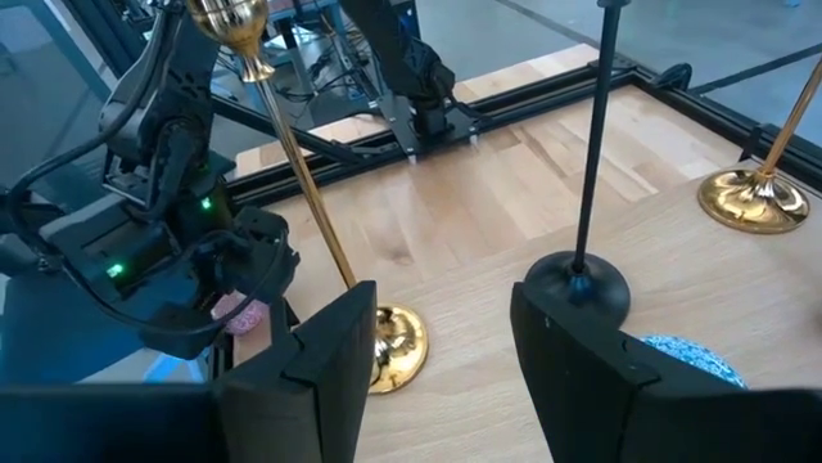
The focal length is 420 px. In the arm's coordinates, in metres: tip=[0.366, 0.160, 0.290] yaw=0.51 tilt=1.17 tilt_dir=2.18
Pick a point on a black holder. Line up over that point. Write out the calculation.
Black holder: at (572, 275)
Where the gripper would land: below the image
Gap right in the image ≈ 0.067 m
Gap up in the image ≈ 0.107 m
Image right, in the arm's axes = (cos(yaw), sin(yaw)) = (cos(0.51), sin(0.51)) = (0.873, 0.488)
Image up, in the arm's axes = (-sin(yaw), cos(yaw)) = (-0.488, 0.873)
Move = gap right · image right + gap up · image up = 0.067 · (0.873, 0.488) + 0.107 · (-0.488, 0.873) = (0.006, 0.126) m
New position = tip + move = (0.366, 0.160) + (0.006, 0.126) = (0.372, 0.286) m
Distance to move = √(0.006² + 0.126²) = 0.126 m
Lined up to begin with (within 0.02 m)? 0.126 ≥ 0.02, so no
